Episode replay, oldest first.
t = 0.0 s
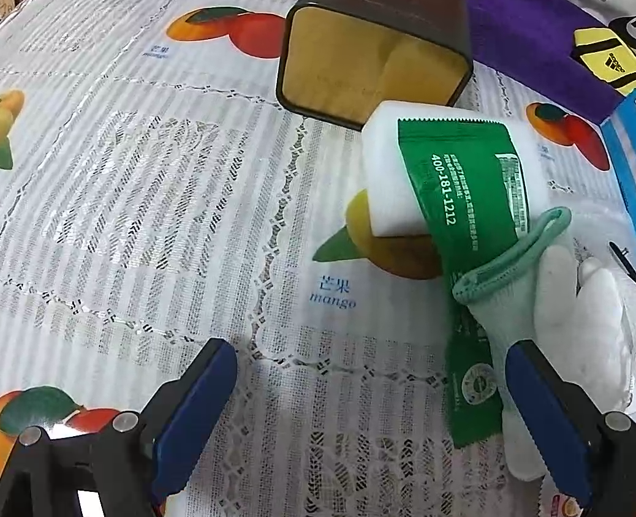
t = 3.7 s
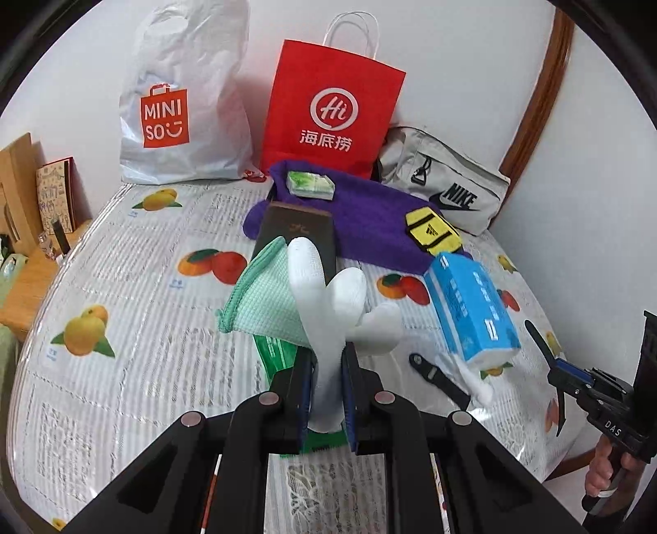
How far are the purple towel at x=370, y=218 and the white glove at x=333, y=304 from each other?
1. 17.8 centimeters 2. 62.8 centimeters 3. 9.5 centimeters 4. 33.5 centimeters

4.

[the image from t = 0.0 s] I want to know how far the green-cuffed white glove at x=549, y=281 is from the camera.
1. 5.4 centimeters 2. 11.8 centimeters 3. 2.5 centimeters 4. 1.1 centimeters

2.

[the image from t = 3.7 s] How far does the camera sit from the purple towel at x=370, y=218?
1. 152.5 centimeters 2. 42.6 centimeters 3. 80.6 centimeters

2.

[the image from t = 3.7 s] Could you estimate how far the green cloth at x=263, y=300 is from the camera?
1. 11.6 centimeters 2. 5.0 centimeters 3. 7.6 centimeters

1.

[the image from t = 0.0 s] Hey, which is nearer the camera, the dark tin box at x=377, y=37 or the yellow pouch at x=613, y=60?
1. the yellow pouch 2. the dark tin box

2.

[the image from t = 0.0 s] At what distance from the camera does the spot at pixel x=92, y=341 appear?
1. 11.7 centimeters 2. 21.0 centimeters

1.

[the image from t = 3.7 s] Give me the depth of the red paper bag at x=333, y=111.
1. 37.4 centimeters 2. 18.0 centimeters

1.

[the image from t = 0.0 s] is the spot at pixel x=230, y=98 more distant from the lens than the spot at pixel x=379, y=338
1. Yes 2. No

1.

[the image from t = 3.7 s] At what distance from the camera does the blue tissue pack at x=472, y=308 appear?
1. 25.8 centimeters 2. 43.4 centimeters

1.

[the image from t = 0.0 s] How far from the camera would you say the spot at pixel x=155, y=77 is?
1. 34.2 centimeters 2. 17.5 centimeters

2.

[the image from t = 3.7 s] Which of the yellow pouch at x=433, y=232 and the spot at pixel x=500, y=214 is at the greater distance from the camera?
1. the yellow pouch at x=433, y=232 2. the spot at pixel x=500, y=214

2.

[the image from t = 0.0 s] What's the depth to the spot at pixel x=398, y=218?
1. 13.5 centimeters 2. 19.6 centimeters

1.

